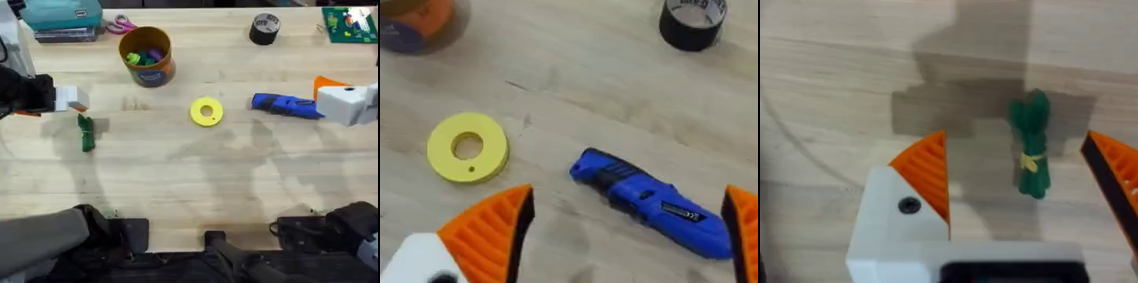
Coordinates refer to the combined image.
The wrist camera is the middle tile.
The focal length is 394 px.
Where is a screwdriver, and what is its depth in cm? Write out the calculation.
Pixel: (651, 203)
Edges: (644, 223), (666, 183)
Size in the image = √((666 − 644)² + (223 − 183)²) = 46 px
Physical size ≈ 5.2 cm
Depth = focal length × physical size ÷ size in the image = 394 × 5.2 ÷ 46 = 44.5 cm
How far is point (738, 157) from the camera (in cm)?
50.4
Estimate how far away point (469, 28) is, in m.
0.531
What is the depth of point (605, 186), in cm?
44.1
